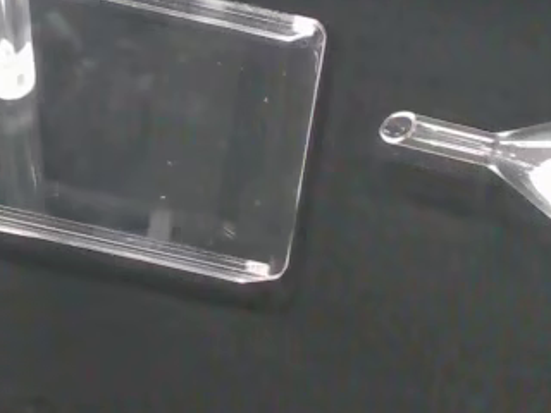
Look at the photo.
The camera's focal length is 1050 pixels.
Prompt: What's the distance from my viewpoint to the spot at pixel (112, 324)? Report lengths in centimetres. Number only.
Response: 31.5

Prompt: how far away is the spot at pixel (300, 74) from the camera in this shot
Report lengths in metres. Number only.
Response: 0.357

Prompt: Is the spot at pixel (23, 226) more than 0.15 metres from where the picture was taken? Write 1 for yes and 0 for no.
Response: 1

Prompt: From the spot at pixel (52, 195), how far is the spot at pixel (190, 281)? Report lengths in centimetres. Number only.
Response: 5.1

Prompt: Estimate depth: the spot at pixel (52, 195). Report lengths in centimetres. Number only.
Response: 32.6

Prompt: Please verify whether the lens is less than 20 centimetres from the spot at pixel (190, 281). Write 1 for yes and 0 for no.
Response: 0

